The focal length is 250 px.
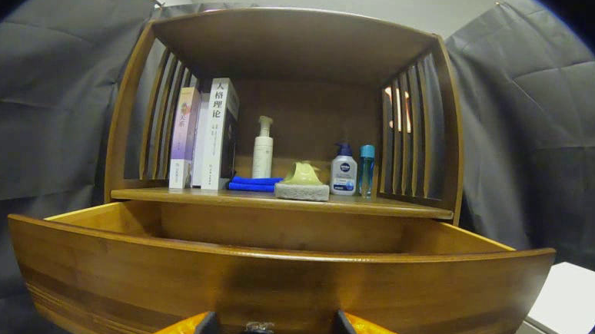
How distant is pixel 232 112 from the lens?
57.2cm

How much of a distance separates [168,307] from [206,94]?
1.697ft

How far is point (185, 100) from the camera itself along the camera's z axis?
0.471m

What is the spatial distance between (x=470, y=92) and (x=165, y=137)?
1.330 metres

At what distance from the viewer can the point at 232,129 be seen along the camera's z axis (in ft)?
1.917

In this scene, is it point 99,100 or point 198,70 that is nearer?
point 198,70

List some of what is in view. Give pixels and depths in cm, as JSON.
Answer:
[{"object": "folded blue cloth", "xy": [254, 182], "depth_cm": 50.5}, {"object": "slim blue bottle", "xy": [367, 169], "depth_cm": 60.2}, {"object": "grey sponge", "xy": [302, 191], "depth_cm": 33.2}, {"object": "drawer", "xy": [278, 292], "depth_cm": 12.5}, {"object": "brown wooden cabinet", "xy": [294, 46], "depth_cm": 50.8}, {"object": "tall white pump bottle", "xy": [263, 148], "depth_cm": 57.5}]

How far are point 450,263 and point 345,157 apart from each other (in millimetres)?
470

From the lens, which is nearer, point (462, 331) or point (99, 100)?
point (462, 331)

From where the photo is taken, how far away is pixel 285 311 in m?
0.124

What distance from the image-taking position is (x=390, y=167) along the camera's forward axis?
64.2cm

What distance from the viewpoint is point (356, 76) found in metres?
0.639

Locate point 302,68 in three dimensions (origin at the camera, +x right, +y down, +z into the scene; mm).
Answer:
(16, -303, 623)

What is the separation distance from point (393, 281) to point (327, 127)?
23.83 inches

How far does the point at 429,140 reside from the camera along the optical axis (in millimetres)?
440

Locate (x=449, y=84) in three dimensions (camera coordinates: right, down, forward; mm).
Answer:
(251, -174, 348)

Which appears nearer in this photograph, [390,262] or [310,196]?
[390,262]

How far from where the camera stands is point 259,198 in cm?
32.5
